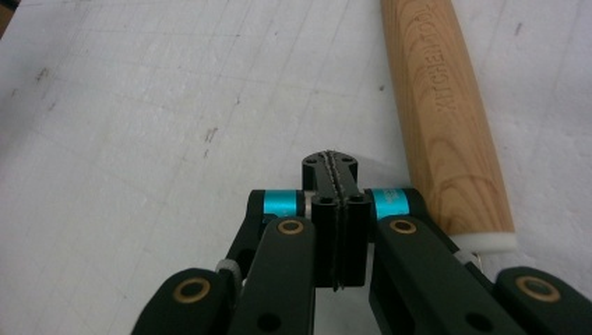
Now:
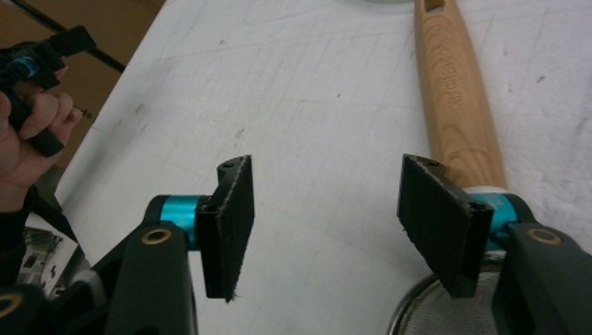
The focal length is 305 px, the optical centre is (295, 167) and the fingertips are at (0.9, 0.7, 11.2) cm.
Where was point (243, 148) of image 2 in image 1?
[220, 160]
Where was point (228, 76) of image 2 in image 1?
[180, 37]
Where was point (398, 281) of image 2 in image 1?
out of view
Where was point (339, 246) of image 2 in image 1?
out of view
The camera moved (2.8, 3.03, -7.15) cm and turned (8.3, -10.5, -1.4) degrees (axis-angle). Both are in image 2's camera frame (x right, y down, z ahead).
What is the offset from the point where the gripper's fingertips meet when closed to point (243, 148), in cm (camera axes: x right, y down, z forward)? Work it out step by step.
Same point in image 1: (220, 160)
Lens distortion: small
Without the rotation = (220, 160) rotated by (-8.3, 10.5, 1.4) degrees = (277, 203)
Disparity in y = 203 − 148 = 55 px
Pixels from centre = 203 − 167 = 36 px
Depth = (focal length × move down − pixels from centre × move ahead) ÷ disparity = (305 × 3.03 − 36 × (-7.15)) ÷ 55 = (924.15 − (-257.4)) ÷ 55 = 1181.55 ÷ 55 = 21.5 cm
Right of the camera = (x − centre x) × depth ÷ focal length = (243 − 295) × 21.5 ÷ 305 = -3.7 cm
Down from the camera = (y − centre y) × depth ÷ focal length = (148 − 167) × 21.5 ÷ 305 = -1.3 cm
Offset = (right, down, depth) − fingertips = (-3.7, -1.3, 21.5) − (0.9, 0.7, 11.2) = (-4.6, -2.0, 10.3) cm
Between the fingers? no
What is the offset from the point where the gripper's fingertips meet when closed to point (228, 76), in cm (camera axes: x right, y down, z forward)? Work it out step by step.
Same point in image 1: (180, 37)
Lens distortion: small
Without the rotation = (180, 37) rotated by (-8.3, 10.5, 1.4) degrees = (247, 90)
Disparity in x = 247 − 228 = 19 px
Pixels from centre = 247 − 295 = -48 px
Depth = (focal length × move right − pixels from centre × move ahead) ÷ disparity = (305 × 2.8 − (-48) × (-7.15)) ÷ 19 = (854 − 343.2) ÷ 19 = 510.8 ÷ 19 = 26.9 cm
Right of the camera = (x − centre x) × depth ÷ focal length = (228 − 295) × 26.9 ÷ 305 = -5.9 cm
Down from the camera = (y − centre y) × depth ÷ focal length = (76 − 167) × 26.9 ÷ 305 = -8.0 cm
Offset = (right, down, depth) − fingertips = (-5.9, -8.0, 26.9) − (0.9, 0.7, 11.2) = (-6.8, -8.7, 15.7) cm
Between the fingers? no
